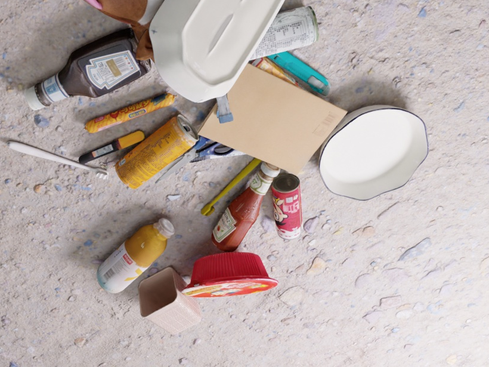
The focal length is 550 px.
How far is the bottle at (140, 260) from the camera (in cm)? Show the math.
Opposite edges: (101, 287), (171, 222)
True size ≈ 18.5 cm
Apparent size = √((171 − 101)² + (287 − 222)²) = 96 px
Distance from the camera = focal length × true size / apparent size = 550 × 18.5 / 96 = 106.0 cm
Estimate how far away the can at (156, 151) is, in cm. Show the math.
Opposite edges: (120, 180), (191, 125)
True size ≈ 15.2 cm
Apparent size = √((191 − 120)² + (180 − 125)²) = 90 px
Distance from the camera = focal length × true size / apparent size = 550 × 15.2 / 90 = 92.9 cm
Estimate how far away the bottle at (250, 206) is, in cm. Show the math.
Opposite edges: (273, 165), (218, 248)
True size ≈ 18.8 cm
Apparent size = √((273 − 218)² + (248 − 165)²) = 100 px
Distance from the camera = focal length × true size / apparent size = 550 × 18.8 / 100 = 103.4 cm
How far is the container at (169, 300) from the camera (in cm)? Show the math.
Opposite edges: (151, 275), (181, 331)
True size ≈ 13.4 cm
Apparent size = √((181 − 151)² + (331 − 275)²) = 64 px
Distance from the camera = focal length × true size / apparent size = 550 × 13.4 / 64 = 115.2 cm
